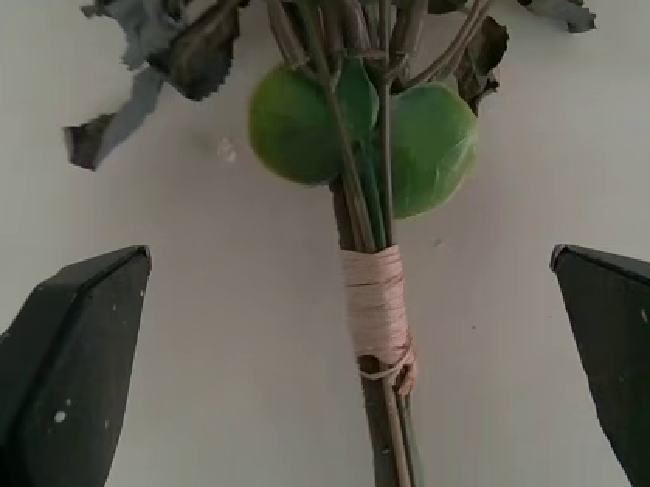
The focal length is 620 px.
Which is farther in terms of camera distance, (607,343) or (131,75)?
(131,75)

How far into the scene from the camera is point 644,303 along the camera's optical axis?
0.264 ft

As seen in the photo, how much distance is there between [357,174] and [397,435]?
5.4 cm

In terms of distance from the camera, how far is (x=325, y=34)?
12.2 cm

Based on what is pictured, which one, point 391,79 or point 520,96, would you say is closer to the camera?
point 391,79

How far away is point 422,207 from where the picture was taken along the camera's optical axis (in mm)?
131

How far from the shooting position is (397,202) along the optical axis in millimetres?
128

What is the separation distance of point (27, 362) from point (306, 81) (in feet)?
0.265

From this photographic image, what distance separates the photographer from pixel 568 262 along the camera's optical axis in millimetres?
103

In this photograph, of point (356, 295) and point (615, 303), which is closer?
point (615, 303)

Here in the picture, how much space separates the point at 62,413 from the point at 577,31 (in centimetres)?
15.3

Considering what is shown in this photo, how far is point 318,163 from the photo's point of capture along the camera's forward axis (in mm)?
125

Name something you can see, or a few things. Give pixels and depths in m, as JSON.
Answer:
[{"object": "twine-bound stems", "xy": [380, 317], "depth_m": 0.128}]

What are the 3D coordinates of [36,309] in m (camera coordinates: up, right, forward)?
(-0.008, -0.035, 0.071)

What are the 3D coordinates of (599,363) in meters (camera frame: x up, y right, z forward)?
(-0.018, 0.041, 0.094)

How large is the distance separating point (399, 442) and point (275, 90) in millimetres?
77

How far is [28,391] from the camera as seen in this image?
2.41 inches

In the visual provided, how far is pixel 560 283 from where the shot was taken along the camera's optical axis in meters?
0.106
